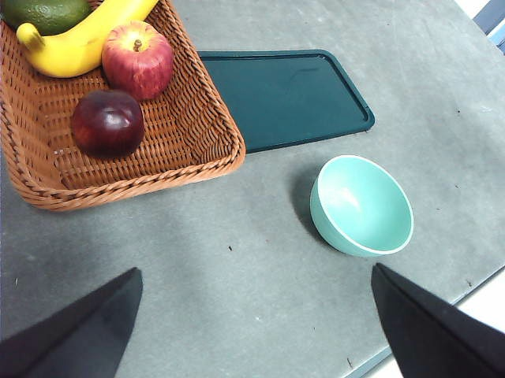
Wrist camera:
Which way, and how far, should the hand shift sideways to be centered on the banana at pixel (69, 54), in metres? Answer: left by 0.179 metres
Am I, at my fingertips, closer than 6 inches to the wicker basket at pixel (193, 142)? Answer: nope
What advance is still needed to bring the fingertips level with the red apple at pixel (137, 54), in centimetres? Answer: around 26.4 centimetres
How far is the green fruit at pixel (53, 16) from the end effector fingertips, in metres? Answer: around 0.374 metres
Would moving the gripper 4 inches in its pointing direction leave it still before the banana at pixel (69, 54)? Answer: yep
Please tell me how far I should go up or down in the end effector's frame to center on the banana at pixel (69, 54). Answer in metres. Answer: up by 0.072 metres
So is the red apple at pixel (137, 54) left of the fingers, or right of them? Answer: left
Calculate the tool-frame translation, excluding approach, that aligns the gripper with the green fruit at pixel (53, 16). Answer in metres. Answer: left by 0.206 metres / up by 0.108 metres
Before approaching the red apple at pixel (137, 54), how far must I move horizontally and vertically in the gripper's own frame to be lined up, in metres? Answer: left by 0.117 metres / up by 0.072 metres
